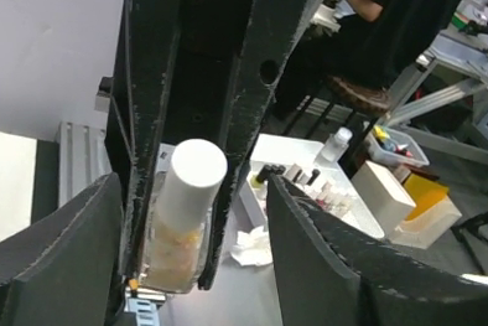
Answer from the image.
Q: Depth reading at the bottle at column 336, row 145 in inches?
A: 39.0
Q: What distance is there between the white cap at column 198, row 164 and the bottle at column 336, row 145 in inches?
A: 35.4
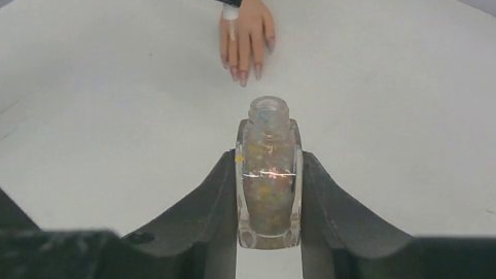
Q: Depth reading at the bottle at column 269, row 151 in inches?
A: 4.7
